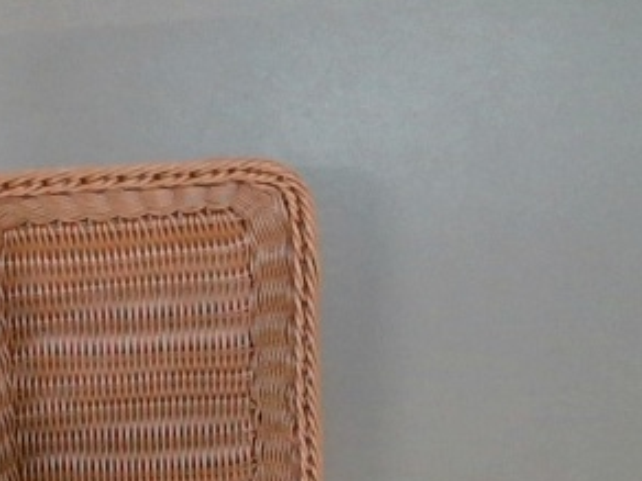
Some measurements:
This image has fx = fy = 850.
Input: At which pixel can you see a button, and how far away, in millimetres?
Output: button not found
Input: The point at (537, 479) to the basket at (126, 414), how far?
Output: 295 millimetres
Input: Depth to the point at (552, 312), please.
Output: 611 millimetres
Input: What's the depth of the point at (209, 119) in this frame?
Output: 571 millimetres
